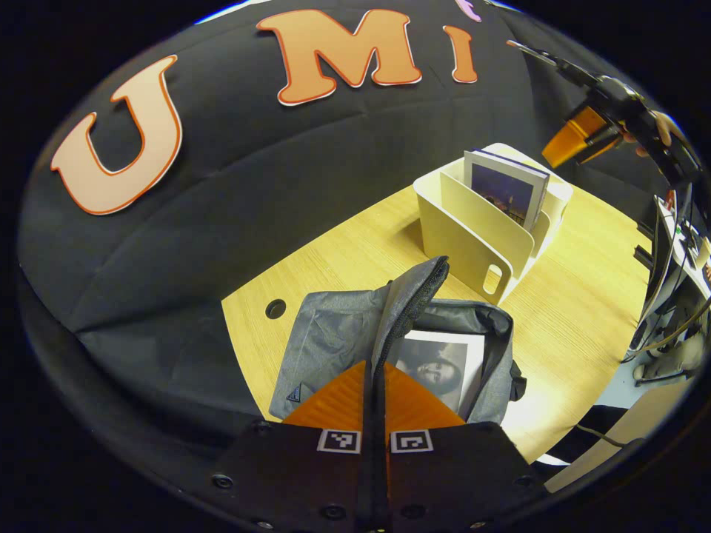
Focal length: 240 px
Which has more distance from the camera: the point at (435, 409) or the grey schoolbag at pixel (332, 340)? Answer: The grey schoolbag at pixel (332, 340)
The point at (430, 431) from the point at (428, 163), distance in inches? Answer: 30.9 in
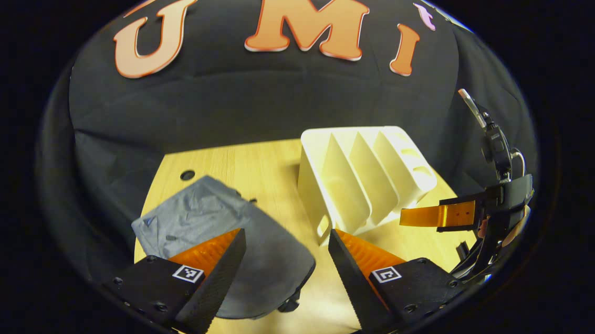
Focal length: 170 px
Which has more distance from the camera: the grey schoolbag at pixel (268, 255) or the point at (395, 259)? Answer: The grey schoolbag at pixel (268, 255)
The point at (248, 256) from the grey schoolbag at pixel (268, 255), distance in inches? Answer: 1.9 in
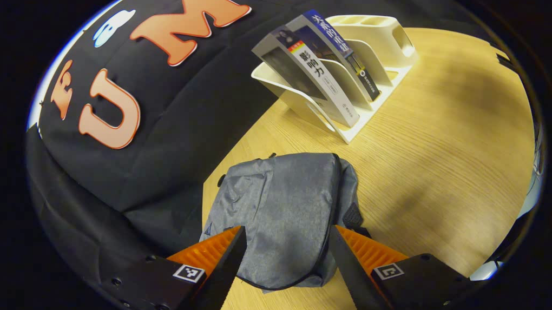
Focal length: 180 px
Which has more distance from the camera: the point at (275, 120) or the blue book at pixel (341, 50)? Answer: The point at (275, 120)
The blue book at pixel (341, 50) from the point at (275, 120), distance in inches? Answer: 15.0 in
